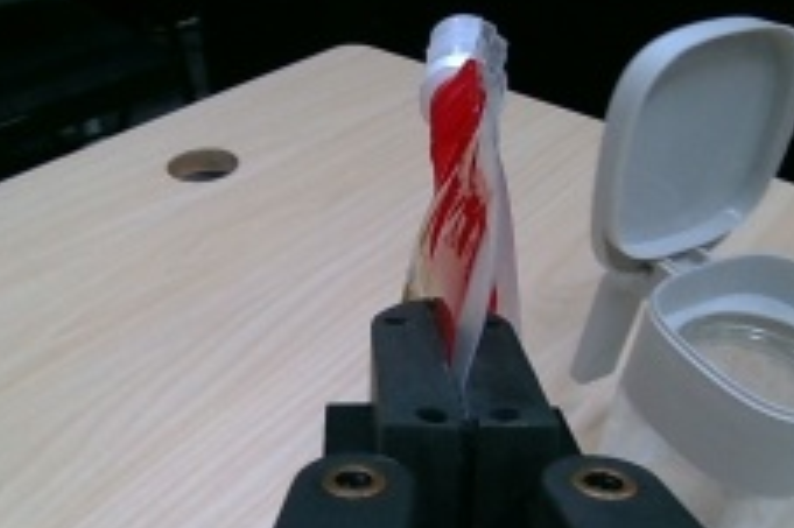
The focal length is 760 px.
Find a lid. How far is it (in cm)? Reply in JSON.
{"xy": [711, 85], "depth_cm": 24.1}
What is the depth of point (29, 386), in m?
0.363
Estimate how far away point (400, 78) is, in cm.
63.7
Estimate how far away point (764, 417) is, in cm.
21.4
